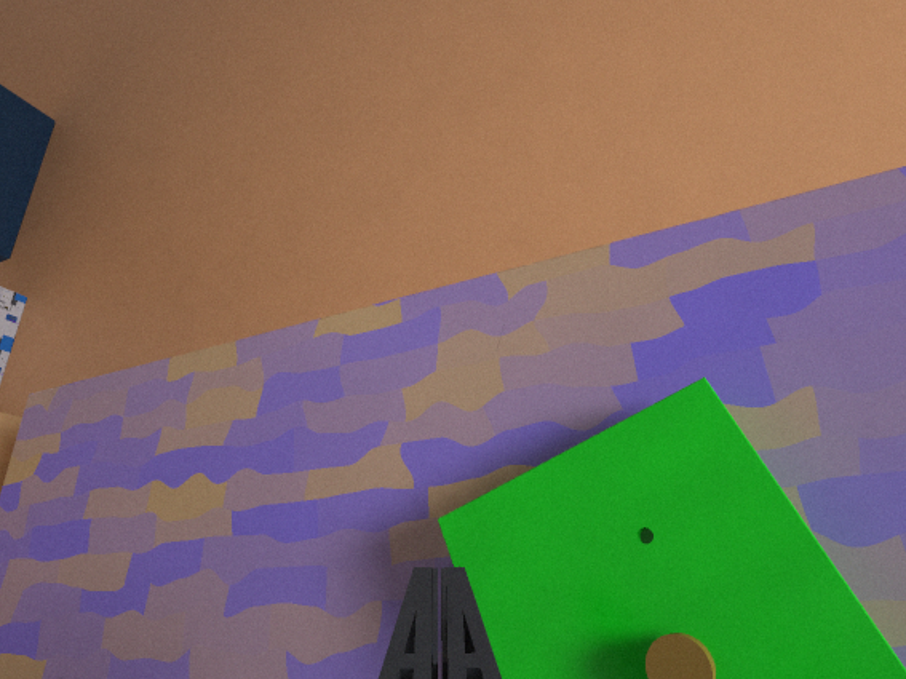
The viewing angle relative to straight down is 34°.
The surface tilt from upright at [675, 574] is 90°.
